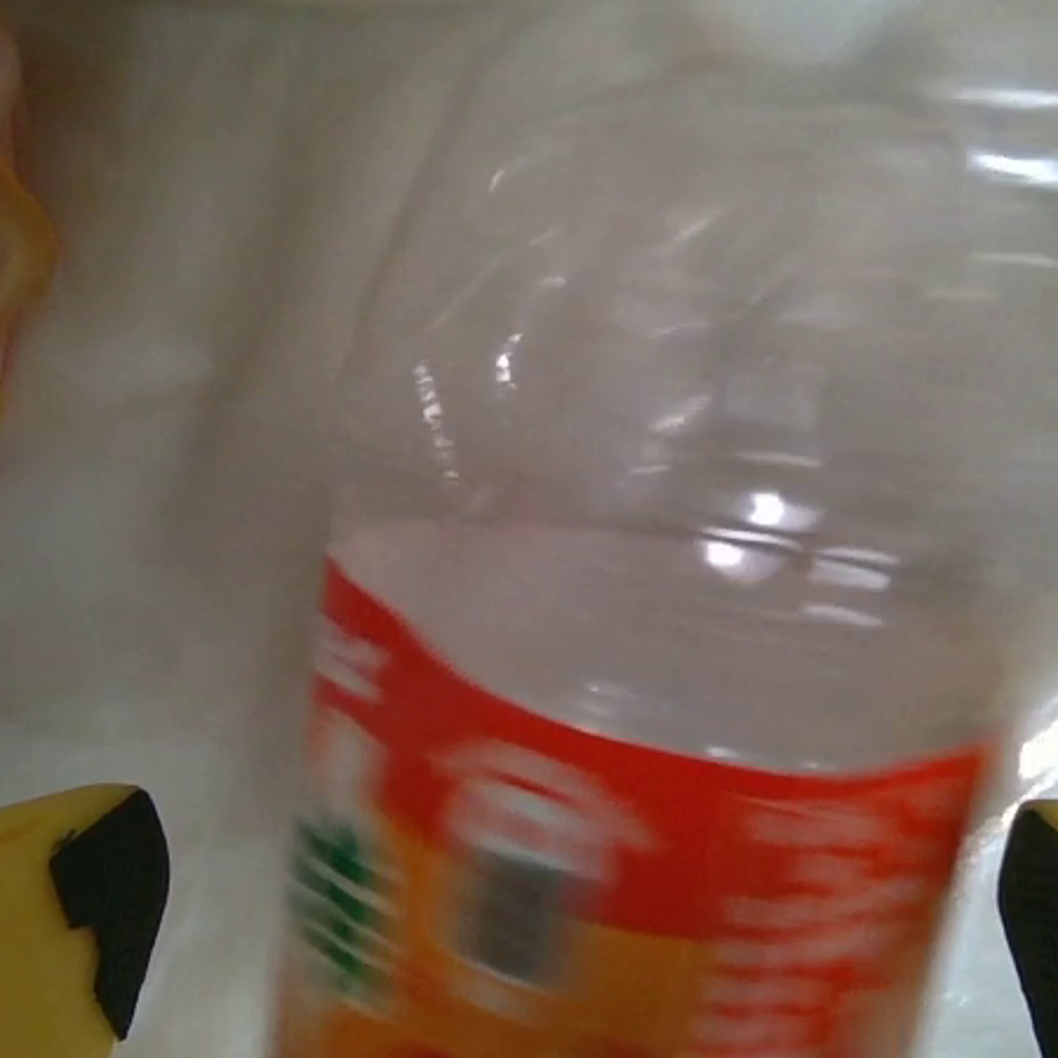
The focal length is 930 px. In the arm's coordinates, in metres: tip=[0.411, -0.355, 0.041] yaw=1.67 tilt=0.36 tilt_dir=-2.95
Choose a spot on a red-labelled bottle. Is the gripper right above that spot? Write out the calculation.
Red-labelled bottle: at (661, 633)
Where the gripper would land: (587, 761)
Error right in the image ≈ 0.009 m
Error up in the image ≈ 0.017 m
Image right, in the arm's axes = (cos(yaw), sin(yaw)) = (cos(1.67), sin(1.67)) = (-0.099, 0.995)
Image up, in the arm's axes = (-sin(yaw), cos(yaw)) = (-0.995, -0.099)
Move = error right · image right + error up · image up = 0.009 · (-0.099, 0.995) + 0.017 · (-0.995, -0.099) = (-0.018, 0.007) m
Goal = tip + move = (0.411, -0.355) + (-0.018, 0.007) = (0.393, -0.348) m
Distance to move = √((-0.018)² + 0.007²) = 0.019 m
Lined up (within 0.02 m)? 0.019 < 0.02, so yes
